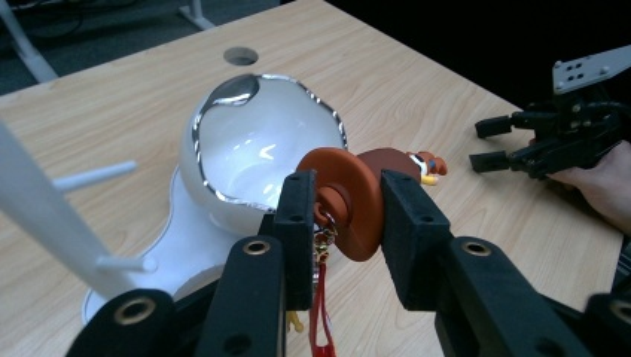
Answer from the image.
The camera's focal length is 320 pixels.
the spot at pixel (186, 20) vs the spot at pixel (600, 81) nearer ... The spot at pixel (600, 81).
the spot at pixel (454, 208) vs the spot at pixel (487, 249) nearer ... The spot at pixel (487, 249).
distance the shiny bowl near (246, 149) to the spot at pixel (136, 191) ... 113 millimetres.
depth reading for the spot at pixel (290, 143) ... 309 millimetres.
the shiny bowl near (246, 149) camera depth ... 305 millimetres.
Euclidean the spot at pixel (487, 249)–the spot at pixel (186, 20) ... 2038 millimetres.
